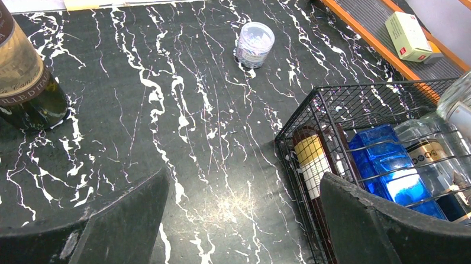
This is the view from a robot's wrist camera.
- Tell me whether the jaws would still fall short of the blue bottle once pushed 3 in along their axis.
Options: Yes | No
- Yes
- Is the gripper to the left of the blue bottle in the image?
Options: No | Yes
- Yes
